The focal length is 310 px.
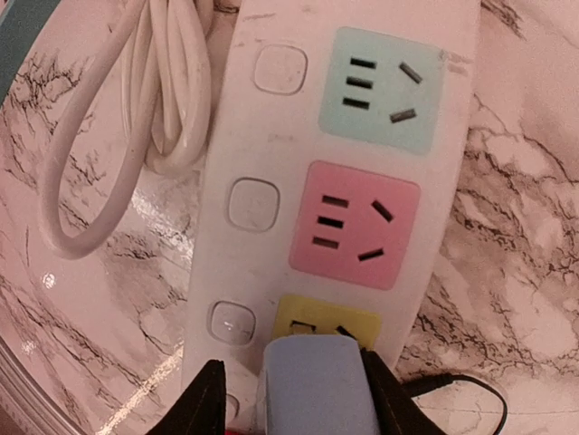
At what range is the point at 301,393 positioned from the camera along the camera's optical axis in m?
0.07

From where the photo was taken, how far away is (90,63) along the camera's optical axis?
128 millimetres

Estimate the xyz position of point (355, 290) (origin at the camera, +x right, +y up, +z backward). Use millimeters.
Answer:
(23, -23, -92)

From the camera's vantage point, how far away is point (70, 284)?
150 millimetres

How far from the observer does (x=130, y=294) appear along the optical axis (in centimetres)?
14.3

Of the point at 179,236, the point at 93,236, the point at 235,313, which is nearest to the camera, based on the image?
the point at 93,236

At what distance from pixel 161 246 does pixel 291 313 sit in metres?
0.07

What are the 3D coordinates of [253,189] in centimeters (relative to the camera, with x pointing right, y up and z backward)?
(-0.8, 0.8, -9.3)

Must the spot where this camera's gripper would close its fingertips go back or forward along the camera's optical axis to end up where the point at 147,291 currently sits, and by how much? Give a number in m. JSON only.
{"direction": "forward", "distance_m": 0.047}

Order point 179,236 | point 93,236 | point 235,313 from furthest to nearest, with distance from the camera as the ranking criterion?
point 179,236, point 235,313, point 93,236

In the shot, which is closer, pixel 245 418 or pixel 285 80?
pixel 285 80

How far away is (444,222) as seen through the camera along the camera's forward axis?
0.280 feet

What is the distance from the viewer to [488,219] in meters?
0.11

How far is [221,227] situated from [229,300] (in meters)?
0.02

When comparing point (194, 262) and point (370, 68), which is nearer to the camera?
point (370, 68)

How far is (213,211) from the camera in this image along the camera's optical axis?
3.81 inches

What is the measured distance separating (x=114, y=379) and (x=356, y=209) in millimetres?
176

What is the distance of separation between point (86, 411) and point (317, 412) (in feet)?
0.70

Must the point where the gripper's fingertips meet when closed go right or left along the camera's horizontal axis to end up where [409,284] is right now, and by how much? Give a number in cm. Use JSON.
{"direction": "right", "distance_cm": 3.8}

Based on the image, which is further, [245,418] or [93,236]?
[245,418]

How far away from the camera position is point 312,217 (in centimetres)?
9.1

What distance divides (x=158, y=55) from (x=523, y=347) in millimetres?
208

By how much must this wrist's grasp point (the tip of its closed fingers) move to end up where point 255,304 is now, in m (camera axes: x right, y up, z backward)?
(-0.010, 0.023, -0.005)

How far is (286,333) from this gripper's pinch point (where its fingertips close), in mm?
14

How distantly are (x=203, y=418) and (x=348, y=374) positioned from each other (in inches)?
1.60

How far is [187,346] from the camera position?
0.11 m

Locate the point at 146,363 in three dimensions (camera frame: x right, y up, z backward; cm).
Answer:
(-7.5, -8.2, -14.9)
